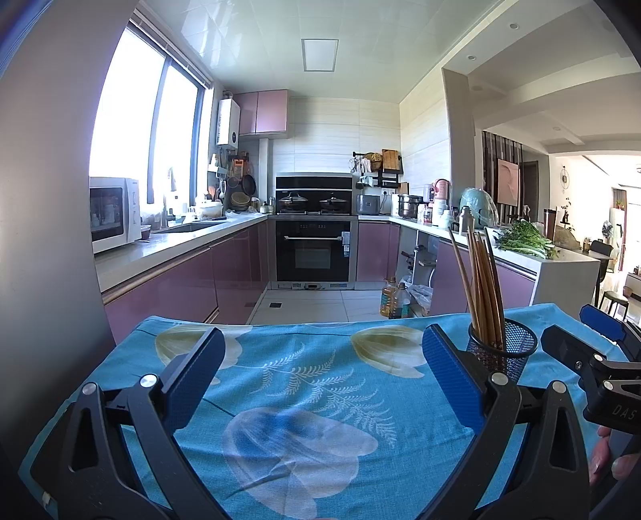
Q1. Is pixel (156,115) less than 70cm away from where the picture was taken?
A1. no

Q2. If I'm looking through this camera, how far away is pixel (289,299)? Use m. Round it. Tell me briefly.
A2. Measured from the camera, pixel (289,299) is 2.31m away.

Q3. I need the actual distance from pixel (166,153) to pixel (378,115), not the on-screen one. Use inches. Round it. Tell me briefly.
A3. The real-world distance between pixel (166,153) and pixel (378,115) is approximately 96in.

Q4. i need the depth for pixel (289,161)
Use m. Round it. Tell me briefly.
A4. The estimated depth of pixel (289,161) from the camera is 2.76m.

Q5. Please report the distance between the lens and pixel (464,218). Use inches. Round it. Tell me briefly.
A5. Looking through the camera, pixel (464,218) is about 51in away.

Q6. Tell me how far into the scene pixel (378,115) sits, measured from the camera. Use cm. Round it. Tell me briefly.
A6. Along the camera's viewing axis, pixel (378,115) is 266cm out.

